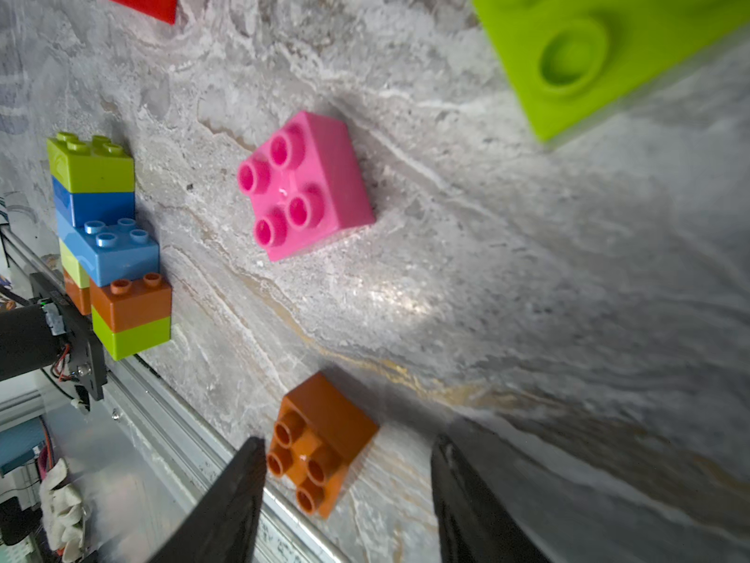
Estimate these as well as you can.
grip width for the magenta brick seen at [299, 177] = 4 cm
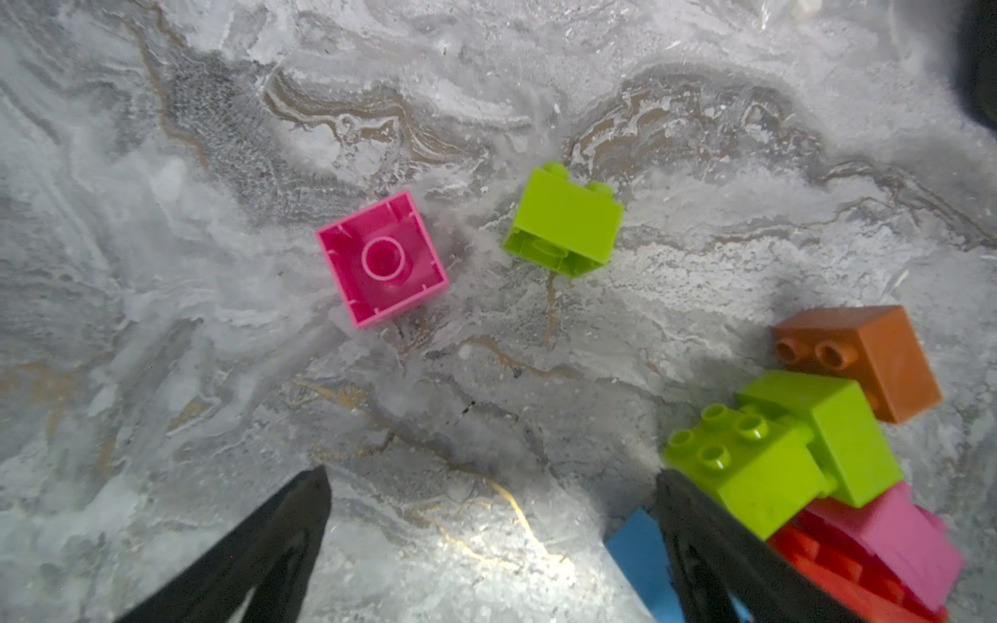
grip width for the lime green square brick seen at [566, 226] = 3 cm
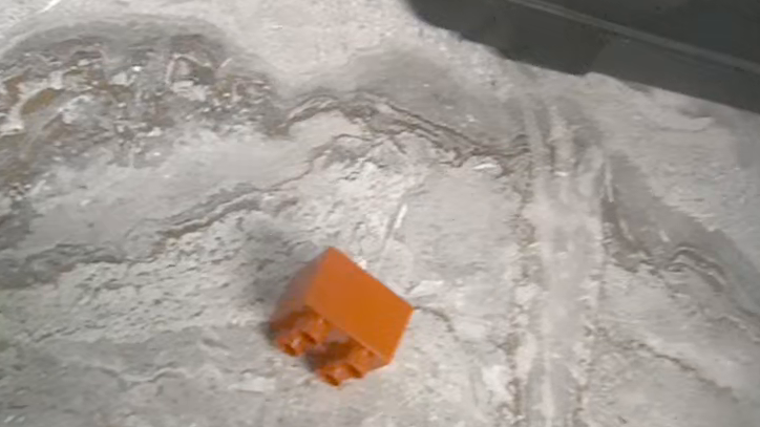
grip width for the orange brick seen at [339, 318] = 4 cm
